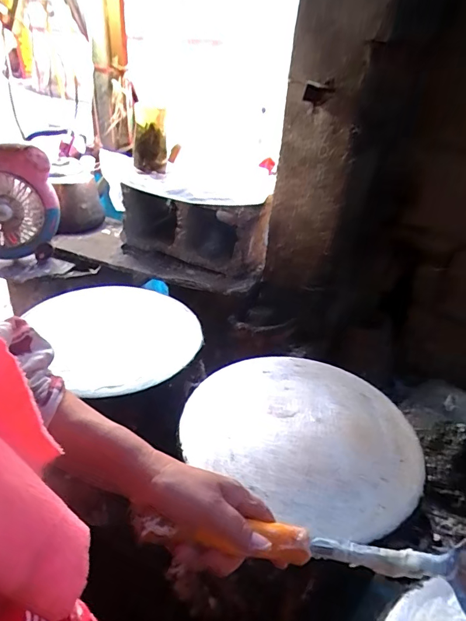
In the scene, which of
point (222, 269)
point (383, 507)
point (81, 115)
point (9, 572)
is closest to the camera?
point (9, 572)

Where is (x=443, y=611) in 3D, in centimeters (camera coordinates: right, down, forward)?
(22.7, 32.6, 45.1)

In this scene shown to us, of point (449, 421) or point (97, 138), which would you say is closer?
point (449, 421)

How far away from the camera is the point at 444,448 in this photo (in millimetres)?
848

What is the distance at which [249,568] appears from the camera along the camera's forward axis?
609 mm

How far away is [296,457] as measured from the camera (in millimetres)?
615

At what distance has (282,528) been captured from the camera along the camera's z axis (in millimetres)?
366

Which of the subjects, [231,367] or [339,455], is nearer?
[339,455]

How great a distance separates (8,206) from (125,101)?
523mm

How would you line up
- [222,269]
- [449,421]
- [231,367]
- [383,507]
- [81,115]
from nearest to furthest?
[383,507] → [231,367] → [449,421] → [222,269] → [81,115]

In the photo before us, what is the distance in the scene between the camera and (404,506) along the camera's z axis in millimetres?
574

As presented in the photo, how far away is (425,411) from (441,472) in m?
0.162

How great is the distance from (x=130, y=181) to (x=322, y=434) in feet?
2.565

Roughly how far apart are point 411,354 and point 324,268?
0.344m

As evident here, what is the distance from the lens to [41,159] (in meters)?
1.014

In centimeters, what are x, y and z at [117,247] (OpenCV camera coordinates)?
(-33.1, -18.1, 119.4)

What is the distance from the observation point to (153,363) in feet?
3.019

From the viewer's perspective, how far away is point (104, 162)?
1121mm

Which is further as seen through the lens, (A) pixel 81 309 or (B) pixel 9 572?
(A) pixel 81 309

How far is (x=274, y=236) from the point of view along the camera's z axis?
1.116 m

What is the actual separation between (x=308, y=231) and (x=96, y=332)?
1.870 ft

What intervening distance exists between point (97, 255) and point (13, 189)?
250 mm

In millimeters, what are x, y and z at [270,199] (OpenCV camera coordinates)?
(98, -293, 1107)
